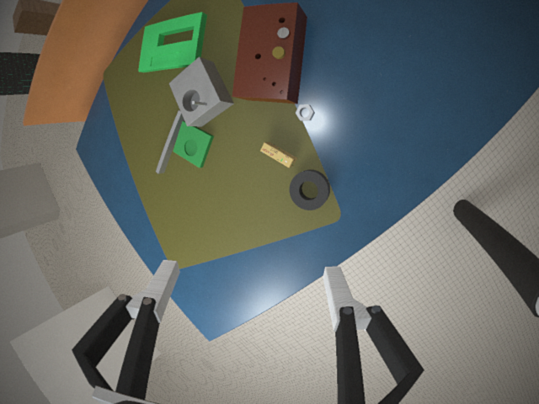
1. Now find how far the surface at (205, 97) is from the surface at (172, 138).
0.135 meters
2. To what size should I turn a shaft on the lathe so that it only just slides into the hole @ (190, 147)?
0.034 meters
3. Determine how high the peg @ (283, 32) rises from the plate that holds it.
0.007 meters
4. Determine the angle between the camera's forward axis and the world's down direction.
26°
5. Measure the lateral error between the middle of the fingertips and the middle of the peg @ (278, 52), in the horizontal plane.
0.217 meters
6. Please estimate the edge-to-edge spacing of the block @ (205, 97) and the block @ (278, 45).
0.029 meters
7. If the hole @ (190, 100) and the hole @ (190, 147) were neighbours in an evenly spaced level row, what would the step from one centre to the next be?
0.094 meters
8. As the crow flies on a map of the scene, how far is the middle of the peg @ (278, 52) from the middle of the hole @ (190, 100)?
0.184 meters
